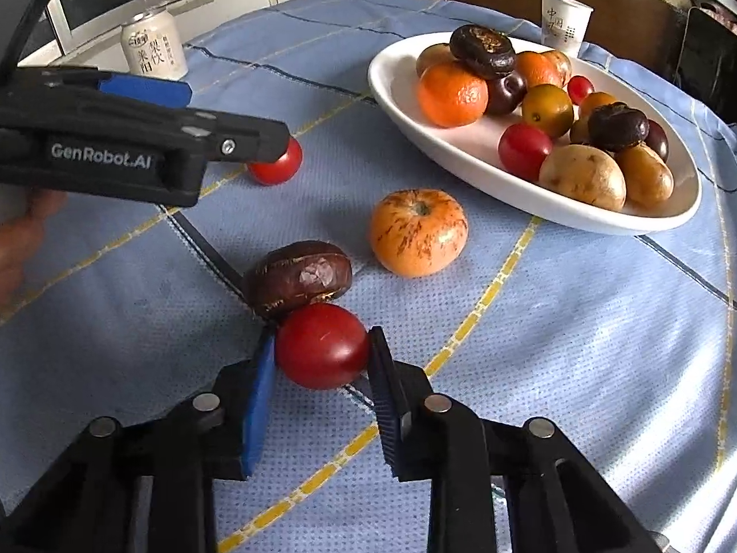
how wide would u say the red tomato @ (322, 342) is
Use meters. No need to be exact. 0.03
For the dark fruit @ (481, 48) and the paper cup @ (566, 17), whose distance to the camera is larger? paper cup
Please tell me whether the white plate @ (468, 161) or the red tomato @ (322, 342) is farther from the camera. white plate
